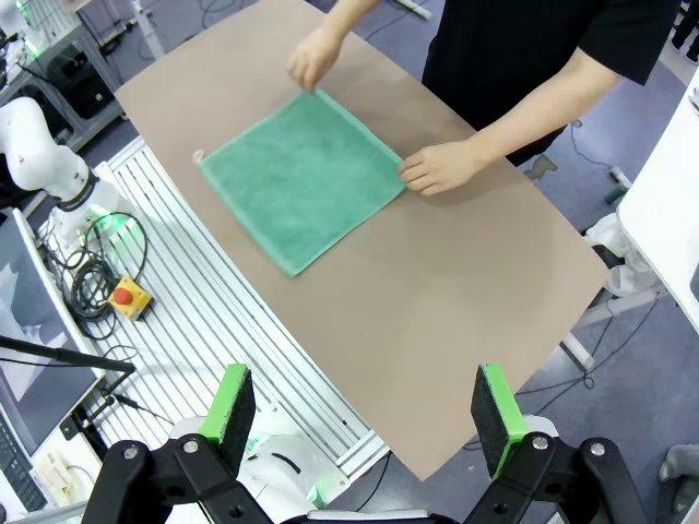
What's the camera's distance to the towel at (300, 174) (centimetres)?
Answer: 80.0 cm
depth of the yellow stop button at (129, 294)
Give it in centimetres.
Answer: 78.0 cm
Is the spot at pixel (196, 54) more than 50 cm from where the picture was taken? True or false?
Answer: true
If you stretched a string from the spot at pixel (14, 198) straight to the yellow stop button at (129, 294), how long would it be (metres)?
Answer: 1.802 m
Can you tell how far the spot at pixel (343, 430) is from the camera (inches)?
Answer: 31.1 in
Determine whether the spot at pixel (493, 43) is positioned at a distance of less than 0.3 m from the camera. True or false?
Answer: false
